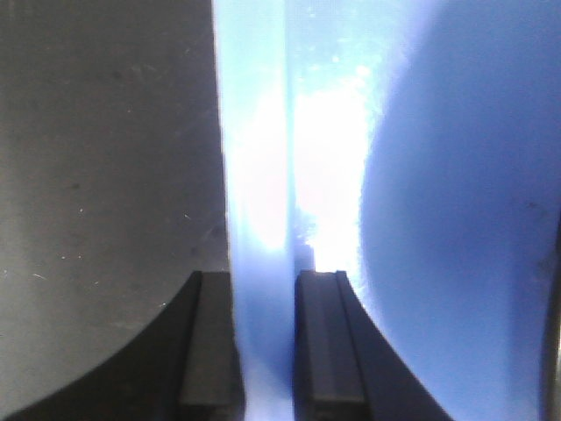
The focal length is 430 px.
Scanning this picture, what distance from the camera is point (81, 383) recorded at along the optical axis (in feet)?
0.219

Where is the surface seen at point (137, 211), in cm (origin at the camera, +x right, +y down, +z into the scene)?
(-7.9, 1.2, 25.9)

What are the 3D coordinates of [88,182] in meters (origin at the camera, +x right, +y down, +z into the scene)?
(-0.107, -0.006, 0.259)

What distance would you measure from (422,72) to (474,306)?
0.302 feet

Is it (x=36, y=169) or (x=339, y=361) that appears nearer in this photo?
(x=339, y=361)

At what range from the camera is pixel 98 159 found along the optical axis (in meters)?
0.257

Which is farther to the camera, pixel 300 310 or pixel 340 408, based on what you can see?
pixel 300 310

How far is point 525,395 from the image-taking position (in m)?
0.171

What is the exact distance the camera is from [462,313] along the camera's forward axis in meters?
0.170

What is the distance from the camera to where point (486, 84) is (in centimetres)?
15.5

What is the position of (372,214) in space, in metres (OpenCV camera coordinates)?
(0.039, 0.008, 0.166)

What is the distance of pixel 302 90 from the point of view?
15.8 cm

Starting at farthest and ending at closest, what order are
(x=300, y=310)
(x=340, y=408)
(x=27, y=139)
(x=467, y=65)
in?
1. (x=27, y=139)
2. (x=467, y=65)
3. (x=300, y=310)
4. (x=340, y=408)

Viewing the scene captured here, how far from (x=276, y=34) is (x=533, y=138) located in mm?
121

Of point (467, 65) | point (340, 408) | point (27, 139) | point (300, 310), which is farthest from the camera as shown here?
point (27, 139)

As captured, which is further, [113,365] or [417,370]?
[417,370]

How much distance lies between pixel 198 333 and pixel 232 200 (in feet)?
0.086

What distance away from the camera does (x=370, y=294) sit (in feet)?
0.561

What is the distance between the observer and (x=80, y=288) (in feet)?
0.880

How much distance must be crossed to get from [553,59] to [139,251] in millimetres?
225

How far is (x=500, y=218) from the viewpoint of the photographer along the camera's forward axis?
0.166m

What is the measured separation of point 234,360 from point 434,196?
0.369ft

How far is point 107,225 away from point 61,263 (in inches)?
1.46
